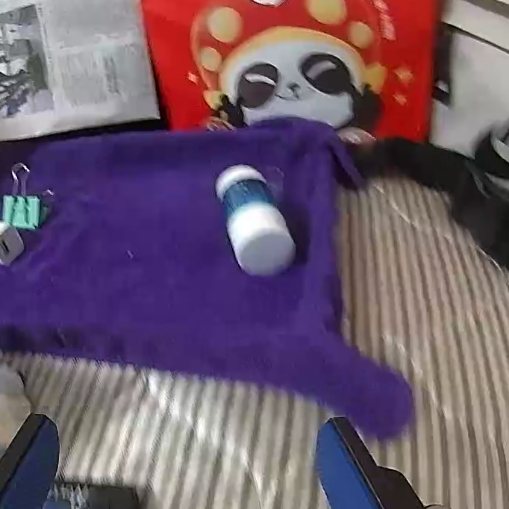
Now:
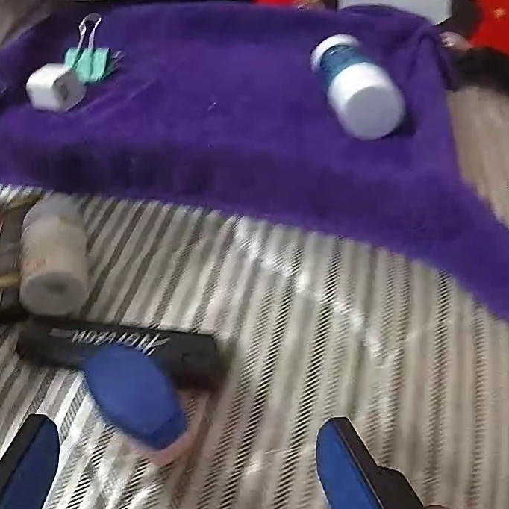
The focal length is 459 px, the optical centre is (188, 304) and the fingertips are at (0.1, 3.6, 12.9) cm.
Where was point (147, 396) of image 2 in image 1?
out of view
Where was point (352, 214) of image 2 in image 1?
[238, 367]
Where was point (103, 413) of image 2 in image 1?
out of view
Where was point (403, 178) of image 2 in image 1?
[274, 336]
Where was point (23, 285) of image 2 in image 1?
out of view
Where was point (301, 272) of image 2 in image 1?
[200, 418]
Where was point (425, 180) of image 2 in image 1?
[294, 338]
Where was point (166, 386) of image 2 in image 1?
out of view
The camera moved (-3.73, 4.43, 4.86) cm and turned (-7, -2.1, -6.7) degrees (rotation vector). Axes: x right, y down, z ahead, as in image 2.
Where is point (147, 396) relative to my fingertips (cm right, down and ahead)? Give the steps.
Match in image 1: out of view, so can't triangulate
Depth ≈ 12.6 cm
Right of the camera = (x - centre x) · depth / focal length = (147 - 188) · 12.6 / 459 = -1.1 cm
Down from the camera = (y - centre y) · depth / focal length = (396 - 304) · 12.6 / 459 = 2.5 cm
From the fingertips = (right, down, depth) - fingertips = (-1.1, 2.5, 12.6) - (0.1, 3.6, 12.9) = (-1.2, -1.1, -0.3) cm
Between the fingers? maybe
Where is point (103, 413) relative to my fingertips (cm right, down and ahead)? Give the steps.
Match in image 1: out of view, so can't triangulate
Depth ≈ 12.6 cm
Right of the camera = (x - centre x) · depth / focal length = (103 - 188) · 12.6 / 459 = -2.3 cm
Down from the camera = (y - centre y) · depth / focal length = (413 - 304) · 12.6 / 459 = 3.0 cm
From the fingertips = (right, down, depth) - fingertips = (-2.3, 3.0, 12.6) - (0.1, 3.6, 12.9) = (-2.4, -0.6, -0.3) cm
Between the fingers? maybe
